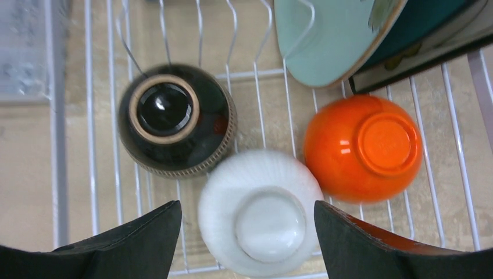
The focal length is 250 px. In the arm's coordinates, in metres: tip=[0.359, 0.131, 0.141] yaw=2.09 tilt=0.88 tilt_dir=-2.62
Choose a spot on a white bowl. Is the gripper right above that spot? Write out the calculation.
White bowl: at (261, 192)
Spot straight below the gripper: (247, 199)
Error right in the image ≈ 0.010 m
Error up in the image ≈ 0.005 m
Image right, in the arm's axes = (cos(yaw), sin(yaw)) = (cos(2.09), sin(2.09)) = (-0.496, 0.868)
Image up, in the arm's axes = (-sin(yaw), cos(yaw)) = (-0.868, -0.496)
Move = error right × image right + error up × image up = 0.010 × (-0.496, 0.868) + 0.005 × (-0.868, -0.496) = (-0.009, 0.006) m
Goal = tip + move = (0.359, 0.131) + (-0.009, 0.006) = (0.350, 0.137) m
Distance to move = √((-0.009)² + 0.006²) = 0.011 m
Lined up (within 0.02 m)? 0.011 < 0.02, so yes
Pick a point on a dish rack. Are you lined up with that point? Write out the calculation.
Dish rack: at (278, 104)
Spot straight below the gripper: (247, 199)
Error right in the image ≈ 0.034 m
Error up in the image ≈ 0.098 m
Image right, in the arm's axes = (cos(yaw), sin(yaw)) = (cos(2.09), sin(2.09)) = (-0.496, 0.868)
Image up, in the arm's axes = (-sin(yaw), cos(yaw)) = (-0.868, -0.496)
Move = error right × image right + error up × image up = 0.034 × (-0.496, 0.868) + 0.098 × (-0.868, -0.496) = (-0.102, -0.019) m
Goal = tip + move = (0.359, 0.131) + (-0.102, -0.019) = (0.257, 0.112) m
Distance to move = √((-0.102)² + (-0.019)²) = 0.104 m
Lined up (within 0.02 m)? 0.104 ≥ 0.02, so no
